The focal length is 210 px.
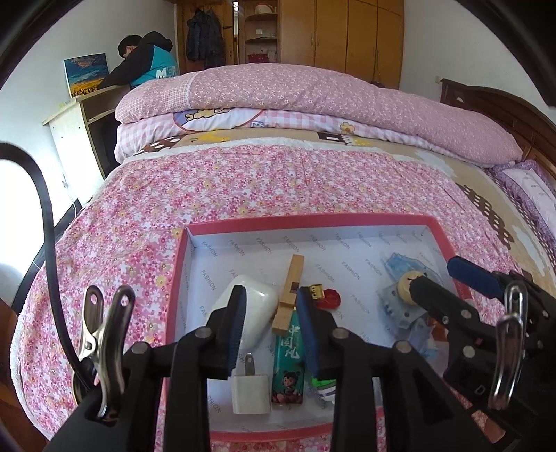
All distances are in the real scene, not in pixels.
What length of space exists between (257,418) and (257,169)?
33.1 centimetres

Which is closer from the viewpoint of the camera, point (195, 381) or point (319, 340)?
point (195, 381)

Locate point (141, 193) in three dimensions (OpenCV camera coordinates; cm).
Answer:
(-20.6, -7.1, 29.5)

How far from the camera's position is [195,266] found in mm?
191

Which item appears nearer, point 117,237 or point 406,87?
point 117,237

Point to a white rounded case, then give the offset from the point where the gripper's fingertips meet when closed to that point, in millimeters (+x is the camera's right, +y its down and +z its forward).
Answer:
(258, 313), offset (-8, 21, 18)

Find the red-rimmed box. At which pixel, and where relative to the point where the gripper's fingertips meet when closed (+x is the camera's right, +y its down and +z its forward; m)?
(243, 223), offset (-0.023, -0.048, 0.061)

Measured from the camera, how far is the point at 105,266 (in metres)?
0.180

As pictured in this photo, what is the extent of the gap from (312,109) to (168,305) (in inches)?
23.78

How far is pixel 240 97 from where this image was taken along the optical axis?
0.495 metres

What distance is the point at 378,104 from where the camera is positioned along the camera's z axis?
51.5 centimetres

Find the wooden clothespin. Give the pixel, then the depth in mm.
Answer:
(288, 296), 157 mm

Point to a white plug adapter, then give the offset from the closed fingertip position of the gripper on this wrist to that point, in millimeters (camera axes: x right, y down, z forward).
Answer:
(250, 393), offset (-11, 65, -21)

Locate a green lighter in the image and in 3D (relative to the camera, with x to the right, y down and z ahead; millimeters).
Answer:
[288, 362], at (14, 90, 134)

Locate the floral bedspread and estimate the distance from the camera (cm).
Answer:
[243, 180], 31.9 cm

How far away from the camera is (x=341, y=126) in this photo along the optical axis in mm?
557

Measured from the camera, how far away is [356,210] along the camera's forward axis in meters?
0.284

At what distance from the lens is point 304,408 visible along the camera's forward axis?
0.121 metres

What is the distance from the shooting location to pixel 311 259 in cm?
19.9

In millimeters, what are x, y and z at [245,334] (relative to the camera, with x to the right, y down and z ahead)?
(-17, 68, 139)

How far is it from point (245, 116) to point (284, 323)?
583mm

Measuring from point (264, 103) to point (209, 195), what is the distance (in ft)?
1.292

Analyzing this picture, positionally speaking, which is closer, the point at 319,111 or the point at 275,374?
the point at 275,374
